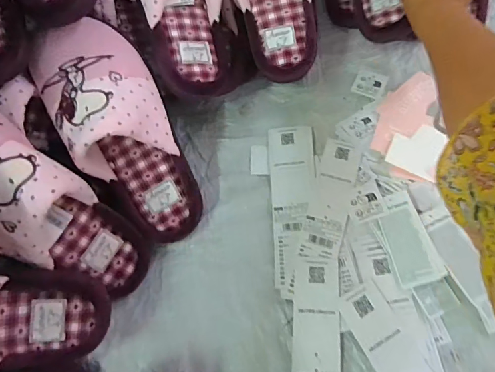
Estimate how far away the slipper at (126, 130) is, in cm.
38.9
